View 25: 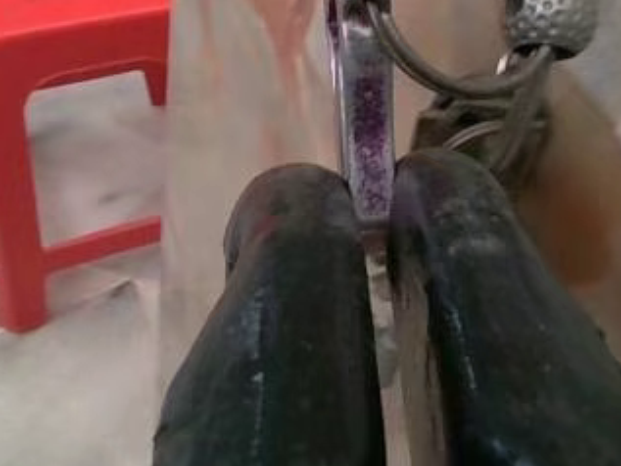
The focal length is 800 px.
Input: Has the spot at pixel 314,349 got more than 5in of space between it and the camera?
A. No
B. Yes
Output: A. No
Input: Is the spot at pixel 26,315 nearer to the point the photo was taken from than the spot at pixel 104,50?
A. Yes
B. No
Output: B. No
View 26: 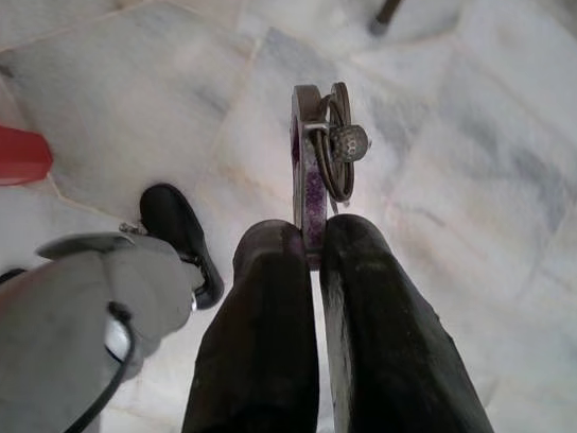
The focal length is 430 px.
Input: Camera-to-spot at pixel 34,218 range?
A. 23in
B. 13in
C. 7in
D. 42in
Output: A. 23in
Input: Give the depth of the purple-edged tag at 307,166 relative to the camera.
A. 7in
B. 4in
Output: B. 4in
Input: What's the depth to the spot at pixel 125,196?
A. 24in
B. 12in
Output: A. 24in
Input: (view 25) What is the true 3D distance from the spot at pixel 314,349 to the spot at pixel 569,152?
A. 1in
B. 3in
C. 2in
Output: B. 3in
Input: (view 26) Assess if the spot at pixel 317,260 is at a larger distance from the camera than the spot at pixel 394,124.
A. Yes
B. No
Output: B. No
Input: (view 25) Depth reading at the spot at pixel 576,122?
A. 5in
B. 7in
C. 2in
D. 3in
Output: A. 5in
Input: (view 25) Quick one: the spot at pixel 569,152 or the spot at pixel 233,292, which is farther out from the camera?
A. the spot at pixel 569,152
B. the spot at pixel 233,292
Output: A. the spot at pixel 569,152
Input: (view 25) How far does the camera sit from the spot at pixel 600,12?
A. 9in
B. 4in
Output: B. 4in
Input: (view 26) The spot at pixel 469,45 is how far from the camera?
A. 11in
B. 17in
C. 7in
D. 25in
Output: D. 25in
